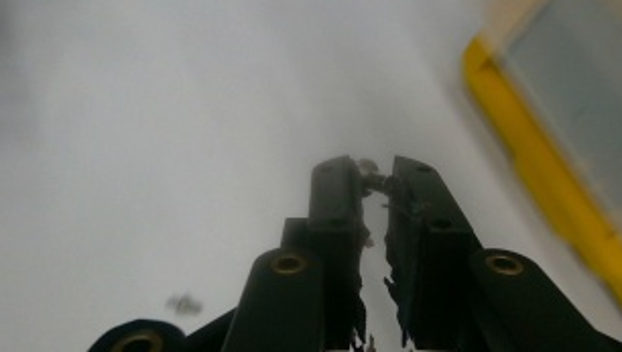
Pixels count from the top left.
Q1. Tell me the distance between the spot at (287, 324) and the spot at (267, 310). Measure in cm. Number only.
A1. 0.4

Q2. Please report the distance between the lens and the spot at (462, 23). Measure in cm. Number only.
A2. 31.6

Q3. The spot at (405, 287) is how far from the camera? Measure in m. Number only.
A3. 0.084

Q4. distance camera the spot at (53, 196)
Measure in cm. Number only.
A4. 25.5

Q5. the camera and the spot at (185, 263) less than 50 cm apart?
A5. Yes

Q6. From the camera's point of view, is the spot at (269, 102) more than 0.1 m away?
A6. Yes

